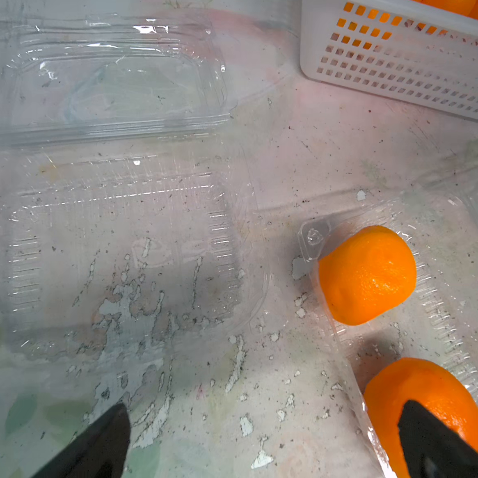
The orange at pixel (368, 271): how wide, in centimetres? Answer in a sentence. The physical width of the orange at pixel (368, 271) comes out to 7 centimetres.
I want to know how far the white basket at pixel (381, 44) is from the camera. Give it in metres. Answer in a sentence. The z-distance from the camera to the white basket at pixel (381, 44) is 0.26 metres.
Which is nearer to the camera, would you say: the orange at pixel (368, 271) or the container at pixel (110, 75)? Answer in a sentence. Looking at the orange at pixel (368, 271) and the container at pixel (110, 75), the camera sits closer to the orange.
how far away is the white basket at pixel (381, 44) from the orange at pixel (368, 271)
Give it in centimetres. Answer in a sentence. The straight-line distance between the orange at pixel (368, 271) and the white basket at pixel (381, 44) is 21 centimetres.
